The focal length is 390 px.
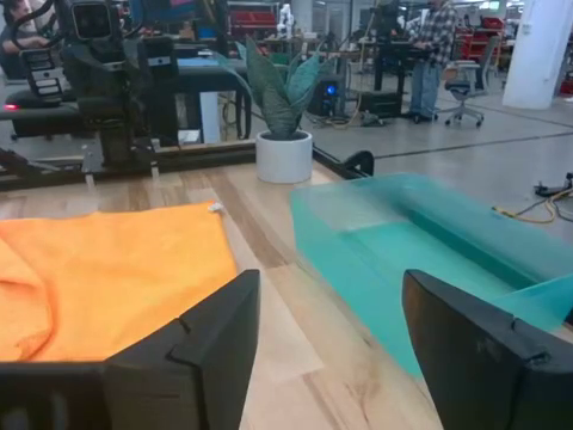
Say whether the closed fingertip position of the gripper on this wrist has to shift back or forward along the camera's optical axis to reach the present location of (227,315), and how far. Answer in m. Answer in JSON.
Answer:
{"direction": "back", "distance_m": 0.034}

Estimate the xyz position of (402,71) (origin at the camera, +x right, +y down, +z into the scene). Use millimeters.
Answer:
(1409, -1740, 4643)

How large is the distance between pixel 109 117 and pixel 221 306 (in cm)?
66.3

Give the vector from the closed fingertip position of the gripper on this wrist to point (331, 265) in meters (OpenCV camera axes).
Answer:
(0.033, 0.033, 0.285)

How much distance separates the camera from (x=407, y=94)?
5006 mm

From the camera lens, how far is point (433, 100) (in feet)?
15.781

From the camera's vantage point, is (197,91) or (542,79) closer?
(197,91)

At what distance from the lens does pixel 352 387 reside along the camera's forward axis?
0.285m

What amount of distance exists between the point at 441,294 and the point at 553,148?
487.0 centimetres

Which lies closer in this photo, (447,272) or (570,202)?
(447,272)

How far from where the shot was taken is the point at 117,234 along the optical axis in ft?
1.624

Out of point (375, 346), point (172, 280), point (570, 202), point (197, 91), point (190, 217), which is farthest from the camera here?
point (570, 202)

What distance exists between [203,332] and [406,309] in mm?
59

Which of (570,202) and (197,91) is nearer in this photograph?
(197,91)

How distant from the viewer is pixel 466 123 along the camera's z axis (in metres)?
5.001

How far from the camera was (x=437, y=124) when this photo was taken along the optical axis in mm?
4939

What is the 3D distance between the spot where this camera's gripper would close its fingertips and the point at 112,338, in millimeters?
286

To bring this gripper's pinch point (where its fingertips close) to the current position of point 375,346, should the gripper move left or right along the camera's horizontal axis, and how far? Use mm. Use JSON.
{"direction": "right", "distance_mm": 62}

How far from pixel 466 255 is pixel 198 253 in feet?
1.025

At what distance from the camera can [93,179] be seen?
0.673m

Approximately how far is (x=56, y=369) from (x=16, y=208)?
662mm

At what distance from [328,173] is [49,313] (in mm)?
494

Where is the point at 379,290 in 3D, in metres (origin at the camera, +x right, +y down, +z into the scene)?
(0.076, 0.062, 0.315)

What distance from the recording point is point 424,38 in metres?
4.317

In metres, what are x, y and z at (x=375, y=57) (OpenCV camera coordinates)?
(1.055, -1.860, 4.558)

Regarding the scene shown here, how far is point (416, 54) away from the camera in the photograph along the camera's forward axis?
4396 millimetres

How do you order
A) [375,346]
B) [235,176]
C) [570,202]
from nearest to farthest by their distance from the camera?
[375,346]
[235,176]
[570,202]
